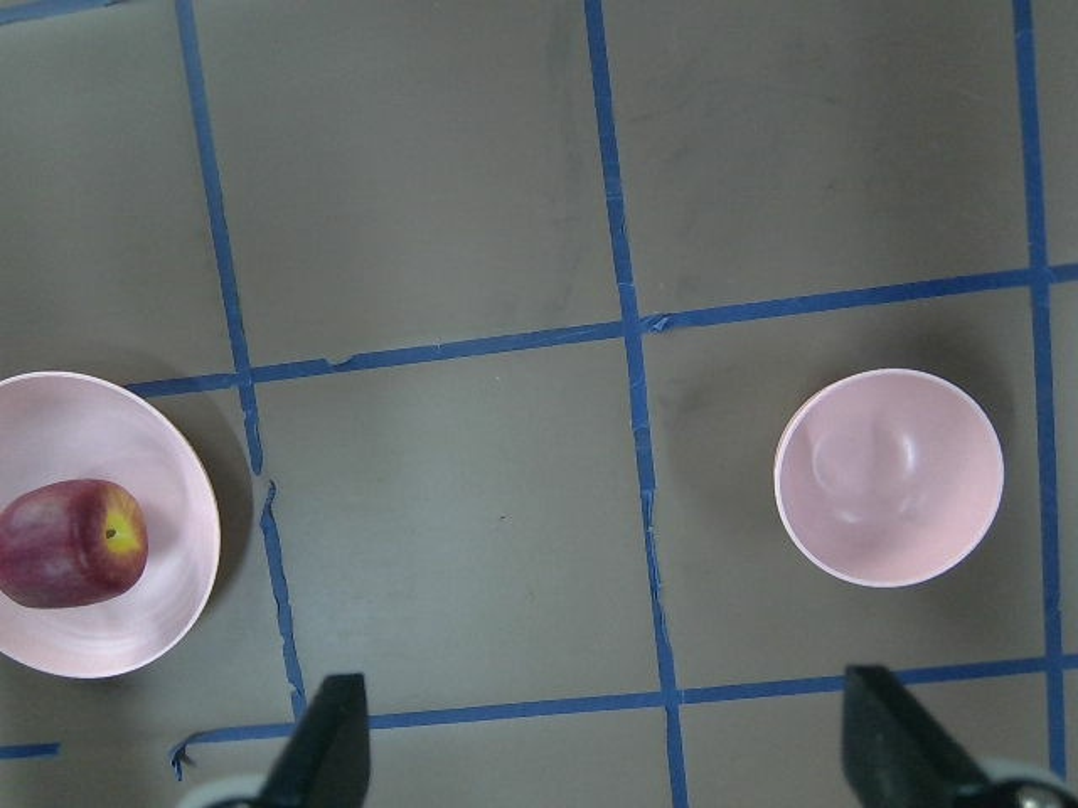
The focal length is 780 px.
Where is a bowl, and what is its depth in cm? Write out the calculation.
Location: (888, 477)
Opposite edges: (889, 369), (889, 588)
Size in the image = 588 - 369 = 219 px
Actual size ≈ 11.9 cm
Distance from the camera = focal length × actual size / size in the image = 780 × 11.9 / 219 = 42.4 cm
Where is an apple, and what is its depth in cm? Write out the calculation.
Location: (73, 542)
Opposite edges: (74, 480), (74, 606)
Size in the image = 606 - 480 = 126 px
Actual size ≈ 7.2 cm
Distance from the camera = focal length × actual size / size in the image = 780 × 7.2 / 126 = 44.6 cm
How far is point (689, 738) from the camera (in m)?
0.50
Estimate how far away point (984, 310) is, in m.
0.45
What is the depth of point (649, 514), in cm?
48.3
